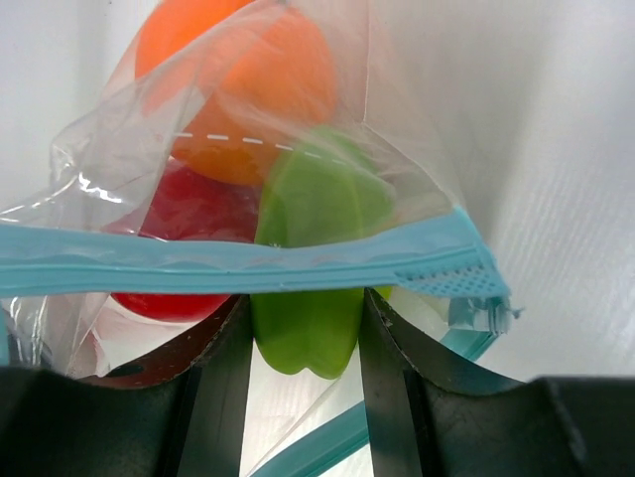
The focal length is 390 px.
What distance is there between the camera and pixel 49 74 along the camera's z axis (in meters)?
0.30

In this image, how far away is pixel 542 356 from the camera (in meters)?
0.15

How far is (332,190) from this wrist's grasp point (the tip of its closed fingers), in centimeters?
4.5

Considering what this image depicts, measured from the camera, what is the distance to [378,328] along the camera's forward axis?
103mm

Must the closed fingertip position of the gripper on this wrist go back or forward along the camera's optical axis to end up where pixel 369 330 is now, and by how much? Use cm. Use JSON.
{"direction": "back", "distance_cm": 3.3}

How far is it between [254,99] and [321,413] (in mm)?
157

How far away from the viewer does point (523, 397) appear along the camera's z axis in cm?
3.9

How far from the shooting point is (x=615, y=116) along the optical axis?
0.12 meters

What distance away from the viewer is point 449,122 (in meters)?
0.15

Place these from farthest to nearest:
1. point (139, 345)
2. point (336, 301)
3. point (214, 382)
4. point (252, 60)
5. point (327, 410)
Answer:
point (139, 345)
point (327, 410)
point (252, 60)
point (336, 301)
point (214, 382)

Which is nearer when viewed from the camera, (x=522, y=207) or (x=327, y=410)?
(x=522, y=207)

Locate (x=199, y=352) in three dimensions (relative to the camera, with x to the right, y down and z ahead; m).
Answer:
(-0.025, 0.024, 0.084)

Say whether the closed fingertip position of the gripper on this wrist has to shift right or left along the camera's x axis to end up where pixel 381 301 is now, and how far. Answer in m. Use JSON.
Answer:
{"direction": "right", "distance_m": 0.024}

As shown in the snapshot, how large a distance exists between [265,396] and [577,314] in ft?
0.53

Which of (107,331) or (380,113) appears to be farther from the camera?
(107,331)

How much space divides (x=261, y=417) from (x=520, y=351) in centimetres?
15.1

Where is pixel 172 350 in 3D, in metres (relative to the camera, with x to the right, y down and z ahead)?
(-0.032, 0.024, 0.086)

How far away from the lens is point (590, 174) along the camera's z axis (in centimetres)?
13.1

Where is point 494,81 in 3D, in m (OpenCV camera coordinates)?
(0.065, -0.059, 0.142)

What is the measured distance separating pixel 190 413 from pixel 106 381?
15 millimetres

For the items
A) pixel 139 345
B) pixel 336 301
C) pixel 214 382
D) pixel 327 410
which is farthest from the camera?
pixel 139 345

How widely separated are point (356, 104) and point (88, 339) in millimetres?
208

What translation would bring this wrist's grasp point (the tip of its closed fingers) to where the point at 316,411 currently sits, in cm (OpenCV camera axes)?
(0.3, 7.0, 5.6)

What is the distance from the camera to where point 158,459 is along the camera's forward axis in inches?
2.30

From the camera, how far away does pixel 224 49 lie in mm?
150

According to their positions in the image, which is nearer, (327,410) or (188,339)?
(188,339)

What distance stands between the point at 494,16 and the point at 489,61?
0.01 m
